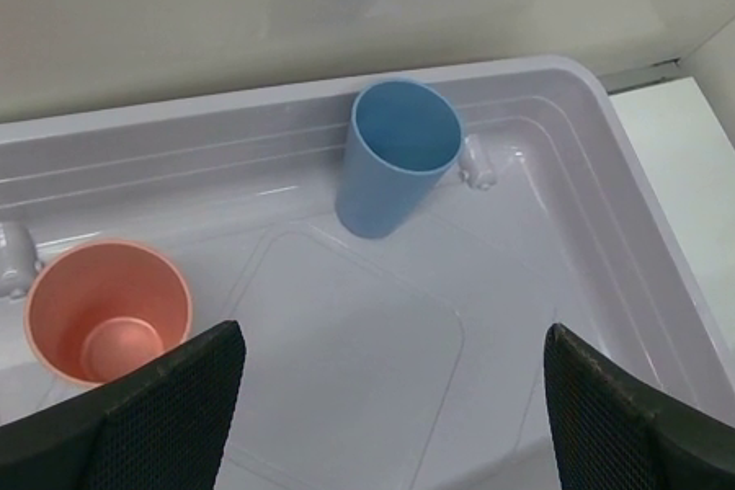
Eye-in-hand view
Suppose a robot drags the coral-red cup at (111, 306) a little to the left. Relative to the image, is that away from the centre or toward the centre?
away from the centre

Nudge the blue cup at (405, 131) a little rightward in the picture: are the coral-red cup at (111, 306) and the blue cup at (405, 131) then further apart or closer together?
further apart

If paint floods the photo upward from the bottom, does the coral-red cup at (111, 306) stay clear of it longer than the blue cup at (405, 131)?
no

